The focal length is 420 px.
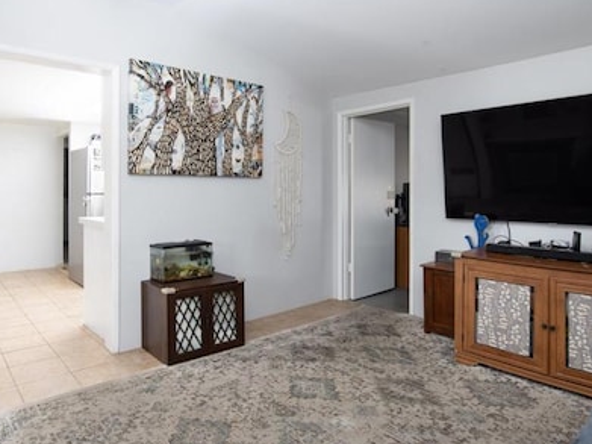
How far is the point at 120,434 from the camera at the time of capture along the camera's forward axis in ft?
6.52

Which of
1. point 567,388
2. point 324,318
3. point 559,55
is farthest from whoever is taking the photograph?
point 324,318

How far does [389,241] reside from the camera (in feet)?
17.0

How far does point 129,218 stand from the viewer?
297 cm

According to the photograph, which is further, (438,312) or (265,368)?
(438,312)

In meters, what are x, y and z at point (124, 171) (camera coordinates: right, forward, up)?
(-1.25, 2.91, 0.37)

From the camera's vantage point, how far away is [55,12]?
8.33 ft

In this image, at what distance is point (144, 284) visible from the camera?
119 inches

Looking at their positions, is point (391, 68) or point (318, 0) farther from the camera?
point (391, 68)

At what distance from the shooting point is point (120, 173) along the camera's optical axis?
2892mm

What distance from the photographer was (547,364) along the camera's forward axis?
279cm

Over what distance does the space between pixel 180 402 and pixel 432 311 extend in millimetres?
2208

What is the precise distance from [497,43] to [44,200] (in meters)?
6.14

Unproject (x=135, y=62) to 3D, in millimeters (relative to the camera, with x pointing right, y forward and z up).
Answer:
(-1191, 2916, 1176)

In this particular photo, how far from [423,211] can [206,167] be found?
80.0 inches

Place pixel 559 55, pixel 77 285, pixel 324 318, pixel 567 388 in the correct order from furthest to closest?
pixel 77 285 > pixel 324 318 > pixel 559 55 > pixel 567 388

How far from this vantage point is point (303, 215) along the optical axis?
4.35 m

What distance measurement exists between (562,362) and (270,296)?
2238mm

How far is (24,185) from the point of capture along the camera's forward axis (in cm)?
585

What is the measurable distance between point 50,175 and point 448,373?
603 centimetres

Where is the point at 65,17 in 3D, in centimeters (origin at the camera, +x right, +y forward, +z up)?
(-155, 259, 138)

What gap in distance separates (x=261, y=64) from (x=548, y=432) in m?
3.27

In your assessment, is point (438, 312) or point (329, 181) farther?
point (329, 181)
